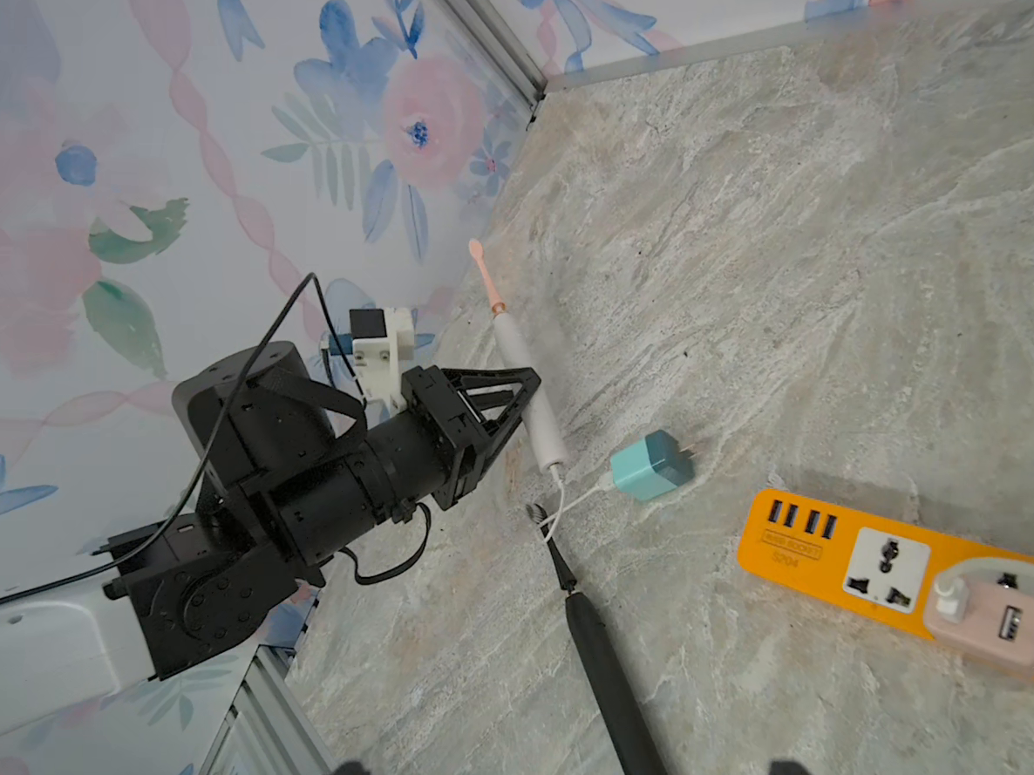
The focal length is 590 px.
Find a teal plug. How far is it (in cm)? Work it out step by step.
Position in the image: (650, 466)
Endpoints: (617, 487), (682, 449)
Apparent span = √((682 − 617)² + (487 − 449)²) = 75 px
Actual span ≈ 5.1 cm
Distance = focal length × actual span / apparent span = 590 × 5.1 / 75 = 40.1 cm
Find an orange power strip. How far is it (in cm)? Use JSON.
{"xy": [813, 547], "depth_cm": 32.3}
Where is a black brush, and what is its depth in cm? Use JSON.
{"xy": [609, 684], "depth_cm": 38.4}
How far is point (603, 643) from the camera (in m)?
0.401
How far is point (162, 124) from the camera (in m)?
0.515
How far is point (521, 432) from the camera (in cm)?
54.1
